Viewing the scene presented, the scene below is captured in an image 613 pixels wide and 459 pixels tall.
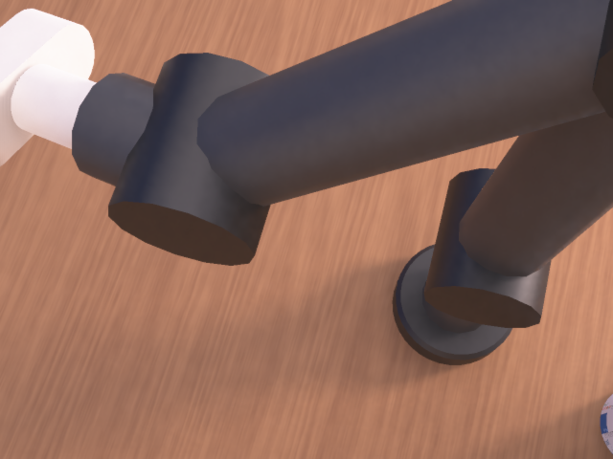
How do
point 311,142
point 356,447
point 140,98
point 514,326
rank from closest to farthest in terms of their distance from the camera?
1. point 311,142
2. point 140,98
3. point 514,326
4. point 356,447

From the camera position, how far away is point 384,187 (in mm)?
789

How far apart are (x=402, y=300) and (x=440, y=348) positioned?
0.054 m

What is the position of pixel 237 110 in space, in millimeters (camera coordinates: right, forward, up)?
(-35, 396, 60)

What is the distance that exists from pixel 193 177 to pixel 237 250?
0.052 meters

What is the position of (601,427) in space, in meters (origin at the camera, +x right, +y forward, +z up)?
(0.264, 0.702, -0.177)

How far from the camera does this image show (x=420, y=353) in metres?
0.722

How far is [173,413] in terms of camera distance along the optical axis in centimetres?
71.0

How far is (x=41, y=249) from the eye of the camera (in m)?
0.762

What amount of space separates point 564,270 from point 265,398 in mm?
312

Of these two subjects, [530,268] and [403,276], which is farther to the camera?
[403,276]

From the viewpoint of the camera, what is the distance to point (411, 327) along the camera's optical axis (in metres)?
0.704

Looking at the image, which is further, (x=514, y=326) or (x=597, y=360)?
(x=597, y=360)

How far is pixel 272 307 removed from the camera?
745mm

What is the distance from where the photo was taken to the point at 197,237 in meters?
0.431

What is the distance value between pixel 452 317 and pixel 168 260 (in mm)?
278

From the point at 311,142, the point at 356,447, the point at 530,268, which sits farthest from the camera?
the point at 356,447

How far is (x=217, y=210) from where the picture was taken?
40.4 centimetres

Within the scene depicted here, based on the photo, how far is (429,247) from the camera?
0.733 m

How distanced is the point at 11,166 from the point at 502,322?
1.661 feet

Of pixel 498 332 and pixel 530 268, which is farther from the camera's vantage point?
pixel 498 332

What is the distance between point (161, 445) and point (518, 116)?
0.498m

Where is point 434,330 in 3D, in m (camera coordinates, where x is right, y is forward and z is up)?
(0.114, 0.704, -0.090)
